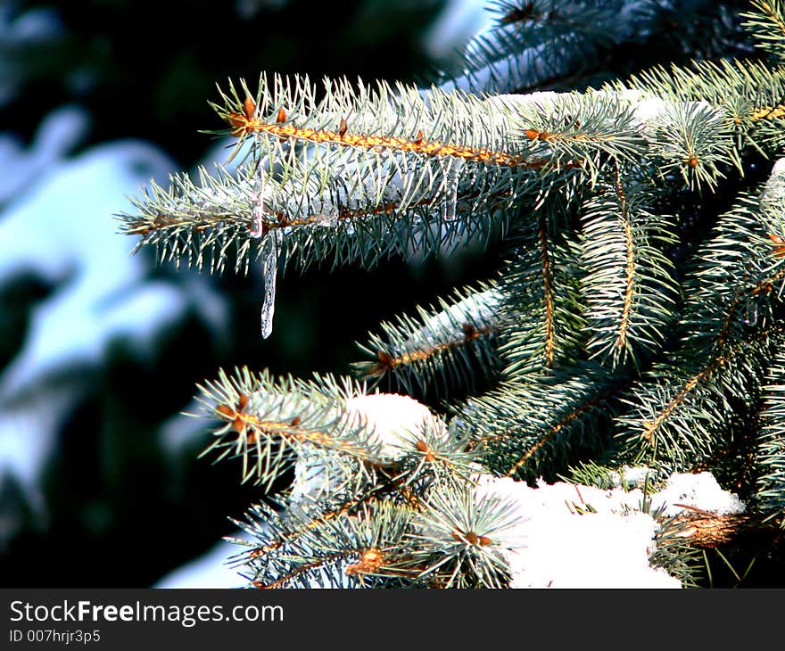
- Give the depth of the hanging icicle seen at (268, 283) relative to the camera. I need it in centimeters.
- Approx. 50.7 centimeters.
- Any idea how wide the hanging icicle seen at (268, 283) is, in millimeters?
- Approx. 5 millimeters.
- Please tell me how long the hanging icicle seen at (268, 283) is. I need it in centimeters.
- Approx. 5.0 centimeters.
